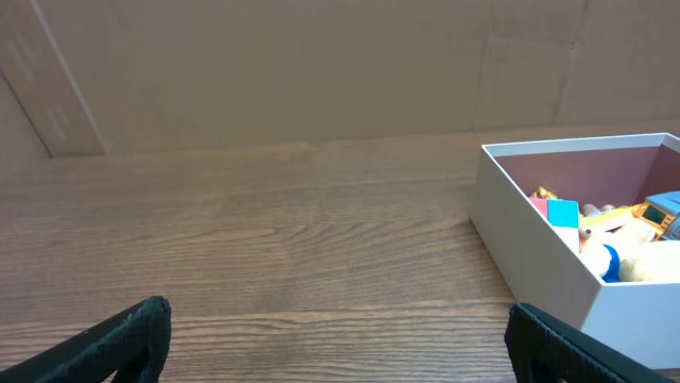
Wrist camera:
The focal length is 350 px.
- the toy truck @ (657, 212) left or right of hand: right
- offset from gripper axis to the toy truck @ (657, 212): 0.27 metres to the right, 0.07 metres down
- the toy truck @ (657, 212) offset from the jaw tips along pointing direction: 0.18 metres
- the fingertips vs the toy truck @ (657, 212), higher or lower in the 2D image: lower
